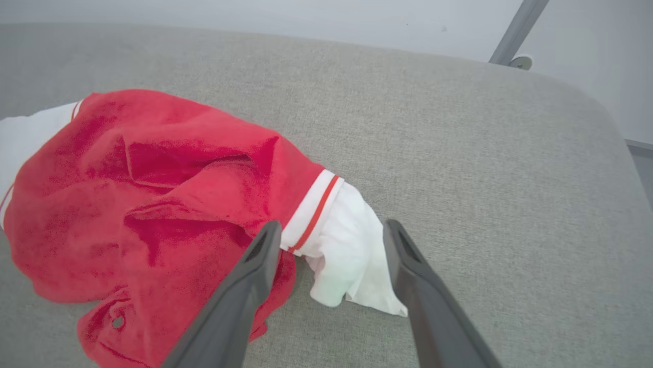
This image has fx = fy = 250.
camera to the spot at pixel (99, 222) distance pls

About 0.186 m from the camera.

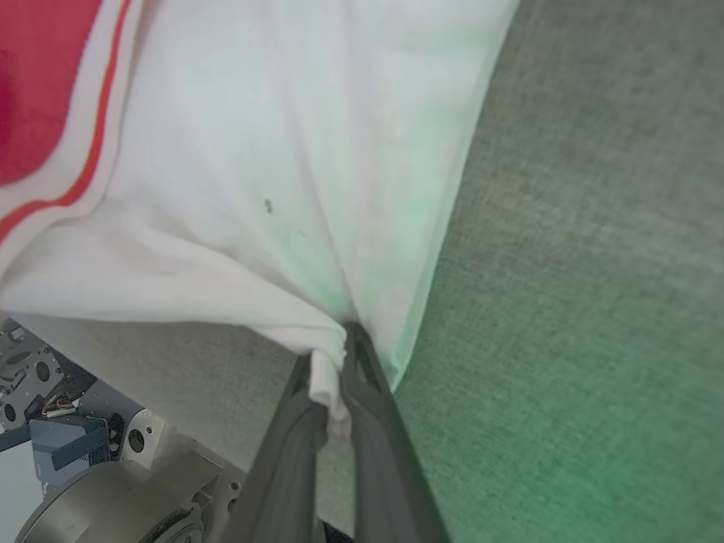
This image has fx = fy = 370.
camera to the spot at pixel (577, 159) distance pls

About 0.069 m from the camera.

